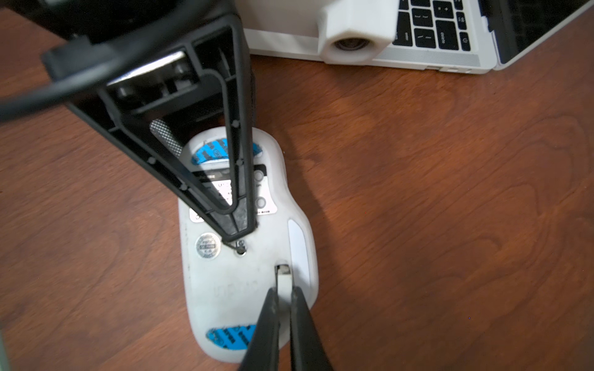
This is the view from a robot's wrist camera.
1. Can you tell if the red-brown wooden table near column 449, row 225 is closer to the camera than the spot at pixel column 375, row 32? Return JSON.
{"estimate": false}
2. In terms of depth, which comes first from the camera: the spot at pixel column 357, row 268 or the white oval mouse near column 231, row 288? Return JSON.
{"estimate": "white oval mouse near column 231, row 288"}
3. Determine whether the small white plastic receiver near column 282, row 279 is positioned at a distance of less than 40 mm from the camera. Return JSON.
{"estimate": false}
